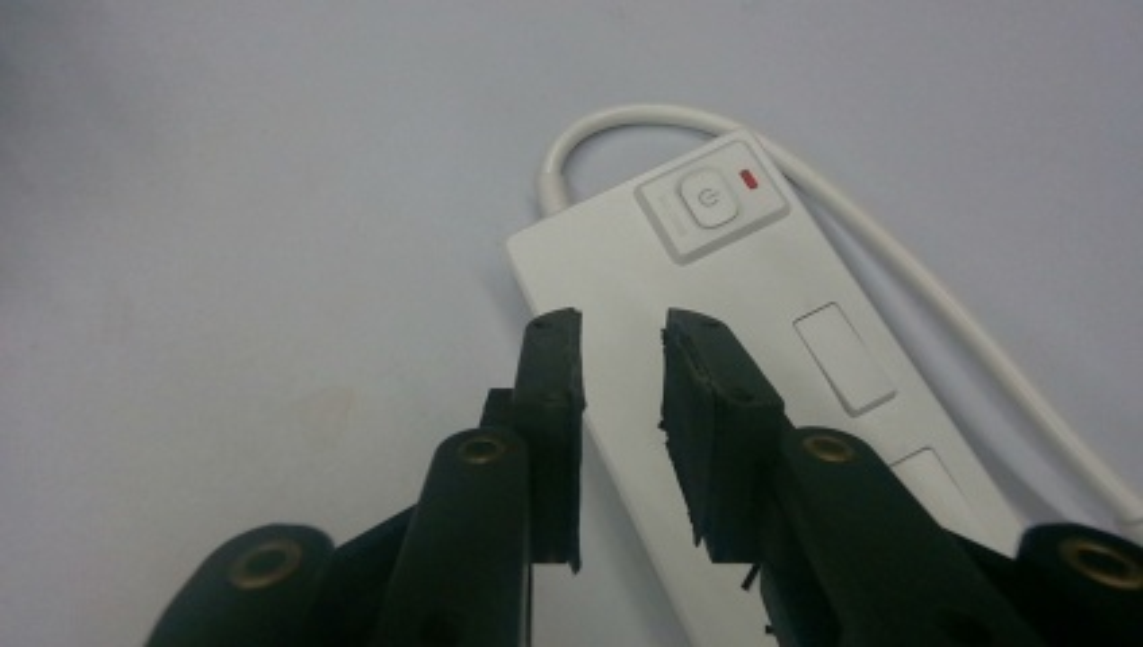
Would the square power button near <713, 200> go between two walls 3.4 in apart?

Yes.

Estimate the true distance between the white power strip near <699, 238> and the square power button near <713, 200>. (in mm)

13 mm.

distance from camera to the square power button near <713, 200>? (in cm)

17.2 cm.

